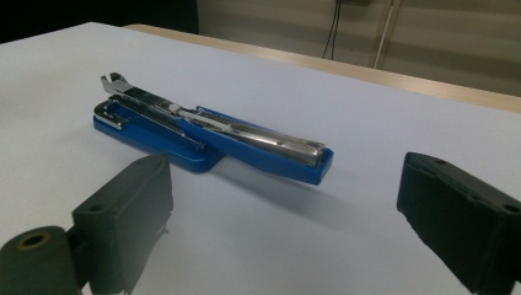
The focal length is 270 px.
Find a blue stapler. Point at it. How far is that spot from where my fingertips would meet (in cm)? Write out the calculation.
Where the fingertips would meet: at (281, 162), depth ≈ 11.2 cm
Blue stapler: at (198, 134), depth ≈ 19.3 cm
Forward = object depth - fingertip depth = 19.3 - 11.2 = 8.1 cm
Right of the fingertips ≈ -5.3 cm
Down from the fingertips ≈ -1.5 cm
Total distance = √(forward² + right² + down²) = √(8.1² + (-5.3)² + (-1.5)²) = 9.8 cm
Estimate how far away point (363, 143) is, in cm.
22.7
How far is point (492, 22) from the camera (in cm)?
108.4
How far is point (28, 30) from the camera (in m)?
0.707
